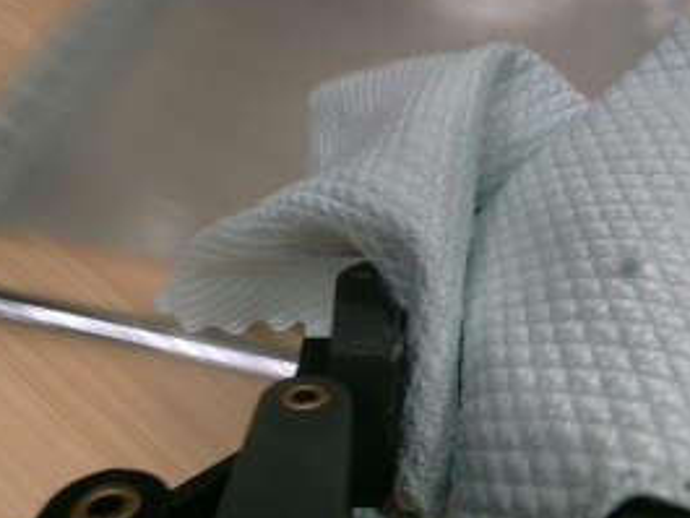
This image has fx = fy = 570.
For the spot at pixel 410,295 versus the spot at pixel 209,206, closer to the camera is the spot at pixel 410,295.
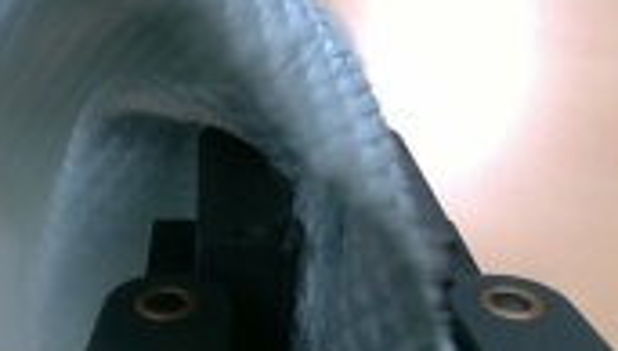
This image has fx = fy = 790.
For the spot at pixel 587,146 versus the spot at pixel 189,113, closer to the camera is the spot at pixel 189,113.
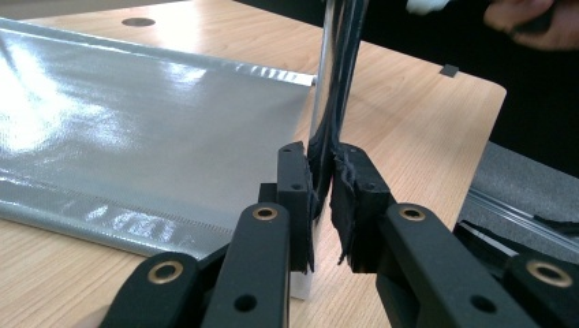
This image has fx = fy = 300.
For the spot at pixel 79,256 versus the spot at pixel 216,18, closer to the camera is the spot at pixel 79,256.
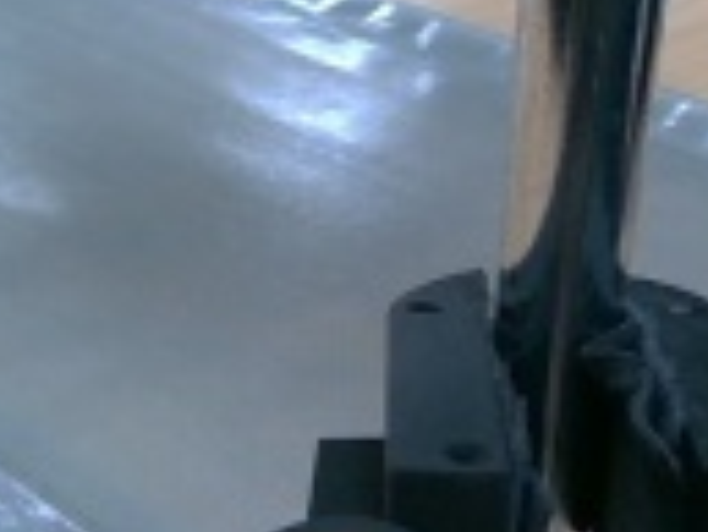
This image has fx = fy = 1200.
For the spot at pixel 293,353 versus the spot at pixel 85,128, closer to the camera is the spot at pixel 293,353.
